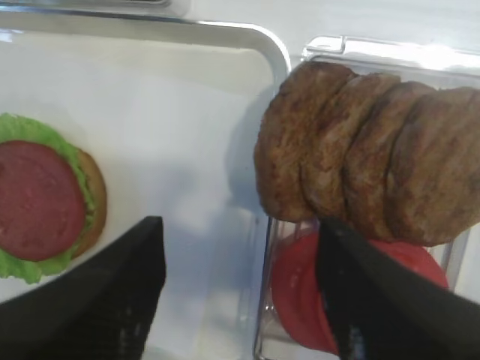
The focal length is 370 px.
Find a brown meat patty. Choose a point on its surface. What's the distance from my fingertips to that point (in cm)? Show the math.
Where the fingertips would meet: pixel (240, 243), depth ~ 12.2 cm
Brown meat patty: pixel (346, 112), depth ~ 18.5 cm
Forward = object depth - fingertip depth = 18.5 - 12.2 = 6.3 cm
Right of the fingertips ~ 5.3 cm
Down from the fingertips ~ -5.3 cm
Distance = sqrt(forward**2 + right**2 + down**2) = sqrt(6.3**2 + 5.3**2 + (-5.3)**2) = 9.8 cm
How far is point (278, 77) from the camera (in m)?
0.245
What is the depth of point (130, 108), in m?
0.263
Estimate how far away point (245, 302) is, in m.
0.270
